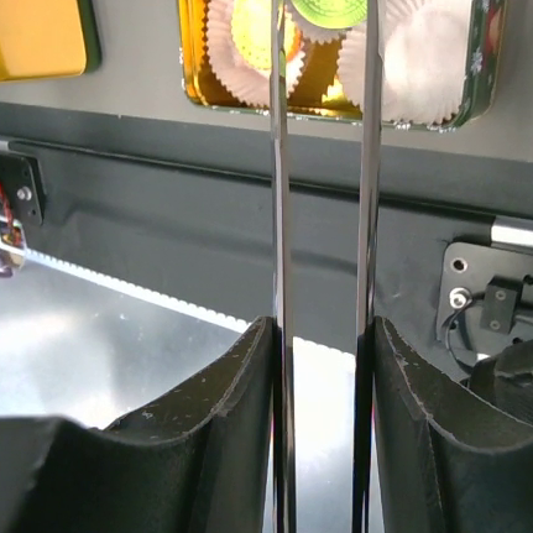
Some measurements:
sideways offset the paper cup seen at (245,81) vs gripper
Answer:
5.3 centimeters left
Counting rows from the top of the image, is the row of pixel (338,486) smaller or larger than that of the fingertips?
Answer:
larger
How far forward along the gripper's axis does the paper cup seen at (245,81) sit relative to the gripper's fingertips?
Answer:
19.6 centimeters
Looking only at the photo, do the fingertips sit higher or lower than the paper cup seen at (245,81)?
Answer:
lower
